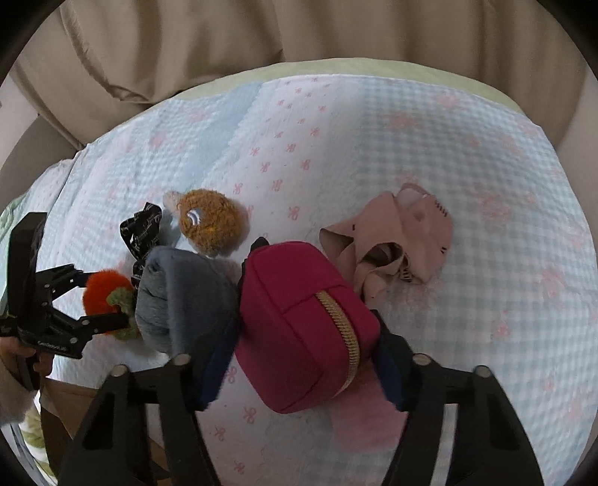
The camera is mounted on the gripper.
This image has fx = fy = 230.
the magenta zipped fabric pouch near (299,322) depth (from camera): 8.9 centimetres
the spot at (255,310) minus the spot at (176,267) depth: -3.7 centimetres
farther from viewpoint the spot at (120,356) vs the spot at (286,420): the spot at (120,356)
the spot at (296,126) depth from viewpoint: 26.4 centimetres
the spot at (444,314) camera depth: 14.6 centimetres
